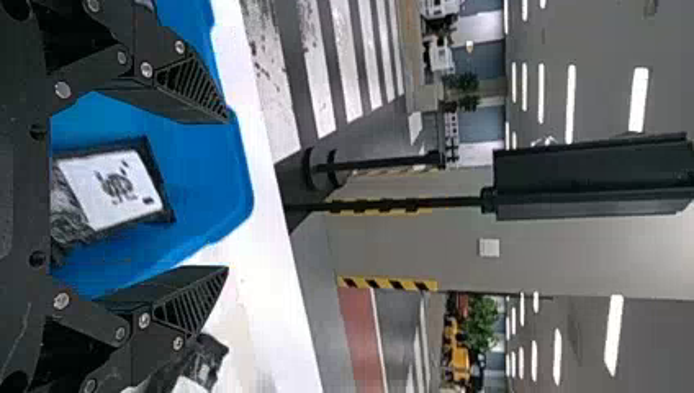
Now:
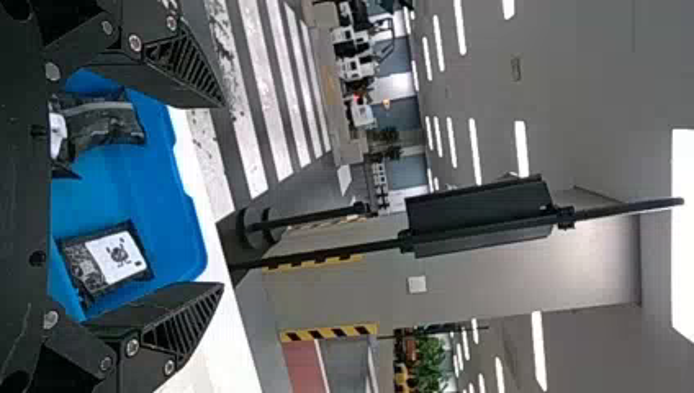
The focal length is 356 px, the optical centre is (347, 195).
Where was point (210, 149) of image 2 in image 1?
[278, 81]
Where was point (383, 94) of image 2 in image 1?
[466, 36]
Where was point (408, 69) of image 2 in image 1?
[498, 8]
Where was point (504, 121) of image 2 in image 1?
[621, 69]
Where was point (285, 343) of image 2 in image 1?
[341, 287]
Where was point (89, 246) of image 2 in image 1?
[64, 167]
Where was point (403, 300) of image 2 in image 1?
[471, 263]
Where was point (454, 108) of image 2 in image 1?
[550, 54]
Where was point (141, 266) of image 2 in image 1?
[154, 204]
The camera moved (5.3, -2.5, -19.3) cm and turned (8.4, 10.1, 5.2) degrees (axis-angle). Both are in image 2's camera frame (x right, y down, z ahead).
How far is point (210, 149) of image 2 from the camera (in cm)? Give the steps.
In image 1: (278, 81)
Lens distortion: small
Corrected for the turn = (278, 81) rotated by (-8.4, -10.1, -5.2) degrees = (205, 142)
Disparity in y = 142 - 149 = -7 px, too small to triangulate
Depth by eye ≈ 228.6 cm
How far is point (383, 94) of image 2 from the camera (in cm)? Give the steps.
In image 1: (466, 36)
Lens distortion: small
Corrected for the turn = (466, 36) rotated by (-8.4, -10.1, -5.2) degrees = (384, 93)
Disparity in x = 384 - 383 = 1 px, too small to triangulate
Depth by eye ≈ 1338.7 cm
